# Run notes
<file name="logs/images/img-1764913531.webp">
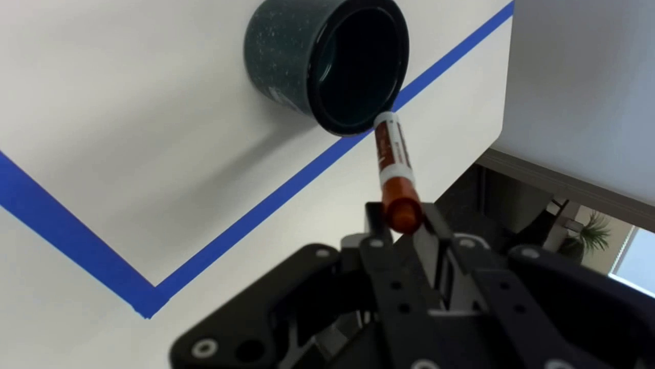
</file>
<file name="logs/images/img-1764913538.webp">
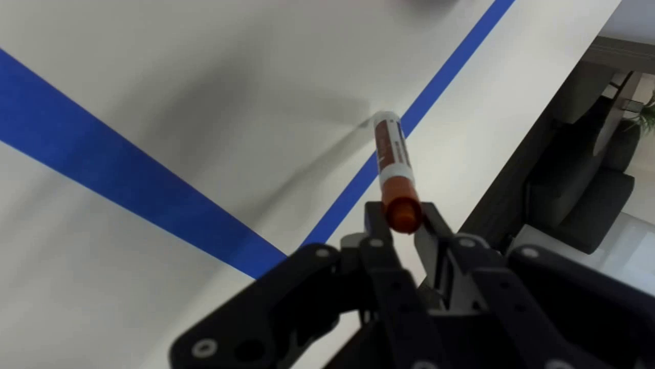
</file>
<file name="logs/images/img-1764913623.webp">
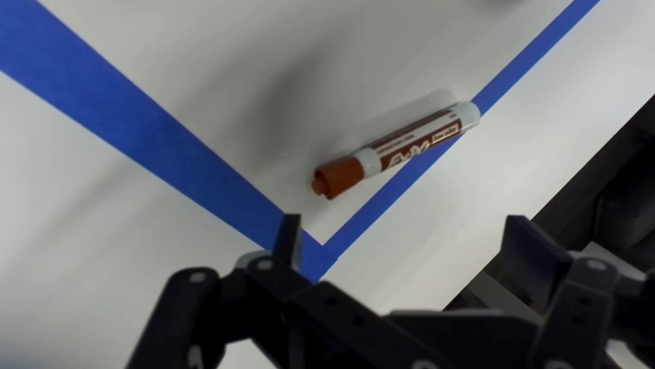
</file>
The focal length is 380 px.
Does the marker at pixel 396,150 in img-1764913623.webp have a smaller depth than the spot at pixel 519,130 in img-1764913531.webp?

Yep.

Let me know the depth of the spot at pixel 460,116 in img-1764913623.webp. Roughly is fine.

23 centimetres.

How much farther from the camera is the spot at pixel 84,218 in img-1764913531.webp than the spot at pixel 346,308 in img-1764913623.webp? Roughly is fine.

18 centimetres.

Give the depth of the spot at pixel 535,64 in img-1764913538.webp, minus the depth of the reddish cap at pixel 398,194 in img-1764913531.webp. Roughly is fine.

25 centimetres.

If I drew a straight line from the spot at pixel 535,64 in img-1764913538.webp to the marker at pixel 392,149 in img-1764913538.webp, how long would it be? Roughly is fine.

30 centimetres.

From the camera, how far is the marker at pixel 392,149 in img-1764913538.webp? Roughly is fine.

20 centimetres.

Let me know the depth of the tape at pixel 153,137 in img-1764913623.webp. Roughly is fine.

15 centimetres.

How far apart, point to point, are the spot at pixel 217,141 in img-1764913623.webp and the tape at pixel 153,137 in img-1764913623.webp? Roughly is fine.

3 centimetres.

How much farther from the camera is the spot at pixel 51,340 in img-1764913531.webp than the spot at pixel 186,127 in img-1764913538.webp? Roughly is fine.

13 centimetres.

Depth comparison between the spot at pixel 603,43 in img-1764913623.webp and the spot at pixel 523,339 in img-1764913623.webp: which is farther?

The spot at pixel 603,43 in img-1764913623.webp.

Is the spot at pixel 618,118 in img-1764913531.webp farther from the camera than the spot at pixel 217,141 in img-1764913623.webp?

Yep.

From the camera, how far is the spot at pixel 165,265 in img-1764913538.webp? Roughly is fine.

19 centimetres.

